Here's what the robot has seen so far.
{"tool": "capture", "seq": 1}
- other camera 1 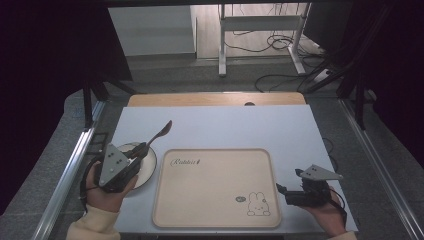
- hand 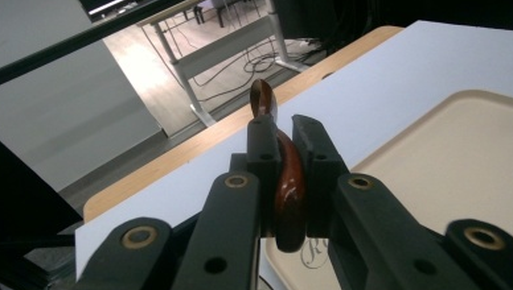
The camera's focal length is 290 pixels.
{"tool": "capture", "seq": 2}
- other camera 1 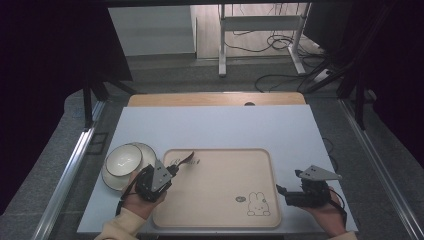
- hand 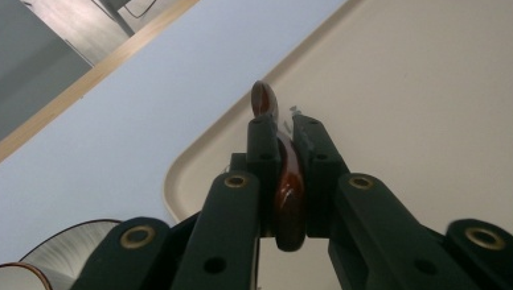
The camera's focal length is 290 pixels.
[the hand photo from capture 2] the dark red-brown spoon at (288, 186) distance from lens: 85 millimetres.
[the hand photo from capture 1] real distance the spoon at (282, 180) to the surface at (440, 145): 351 millimetres.
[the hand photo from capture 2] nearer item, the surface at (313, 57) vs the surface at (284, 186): The surface at (284, 186).
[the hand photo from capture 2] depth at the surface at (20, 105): 1505 millimetres.
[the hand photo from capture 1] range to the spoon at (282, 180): 88 millimetres.
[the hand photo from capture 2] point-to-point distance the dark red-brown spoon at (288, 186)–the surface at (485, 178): 147 millimetres.
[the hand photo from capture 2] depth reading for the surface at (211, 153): 248 millimetres.
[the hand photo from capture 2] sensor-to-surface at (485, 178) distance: 163 millimetres.
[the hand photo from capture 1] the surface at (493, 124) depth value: 356 millimetres.
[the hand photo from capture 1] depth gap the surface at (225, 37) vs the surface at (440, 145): 1646 millimetres.
